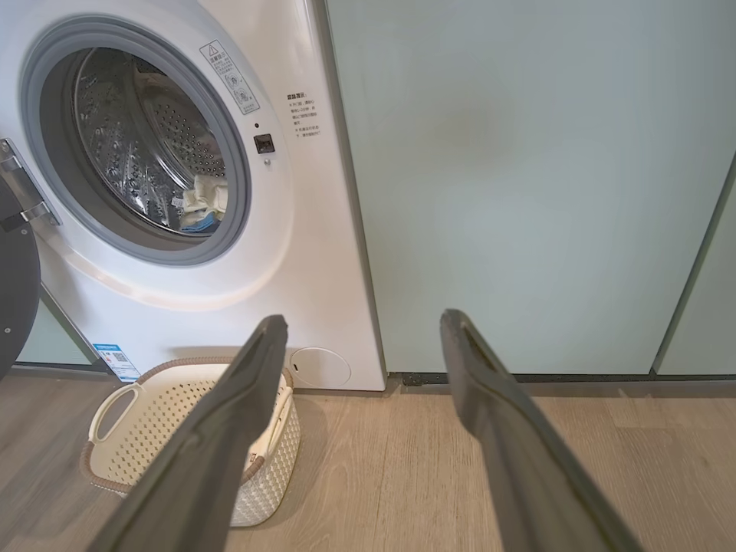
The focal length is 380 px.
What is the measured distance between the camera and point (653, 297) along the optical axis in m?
0.495

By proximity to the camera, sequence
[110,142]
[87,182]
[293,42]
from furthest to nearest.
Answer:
1. [110,142]
2. [87,182]
3. [293,42]

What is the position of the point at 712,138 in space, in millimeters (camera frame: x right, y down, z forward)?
(356, -142, 377)

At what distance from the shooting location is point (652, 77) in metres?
0.355

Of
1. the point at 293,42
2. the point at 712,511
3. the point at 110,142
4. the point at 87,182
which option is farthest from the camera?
the point at 110,142

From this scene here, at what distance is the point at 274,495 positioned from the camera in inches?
21.52

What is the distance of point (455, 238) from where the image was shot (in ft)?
1.603

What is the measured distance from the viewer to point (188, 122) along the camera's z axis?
0.697 metres

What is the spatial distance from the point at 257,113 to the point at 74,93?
31.3 centimetres

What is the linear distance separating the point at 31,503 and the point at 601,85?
1.064m

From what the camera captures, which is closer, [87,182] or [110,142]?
[87,182]

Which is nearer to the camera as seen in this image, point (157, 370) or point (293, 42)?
point (293, 42)

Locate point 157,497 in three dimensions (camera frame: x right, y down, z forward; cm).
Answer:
(-3.6, 3.8, 6.3)

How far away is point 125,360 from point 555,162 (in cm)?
84.9

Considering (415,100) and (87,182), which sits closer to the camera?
(415,100)

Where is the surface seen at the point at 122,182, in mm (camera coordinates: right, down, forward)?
(-452, -173, 680)

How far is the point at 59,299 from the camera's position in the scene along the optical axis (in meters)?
0.685

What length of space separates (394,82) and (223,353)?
0.548 metres

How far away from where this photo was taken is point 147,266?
2.034 feet

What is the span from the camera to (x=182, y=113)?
70.6 centimetres

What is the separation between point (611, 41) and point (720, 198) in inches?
8.81

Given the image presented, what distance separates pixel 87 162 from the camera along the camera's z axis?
0.595 meters

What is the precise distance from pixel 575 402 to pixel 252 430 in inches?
27.84
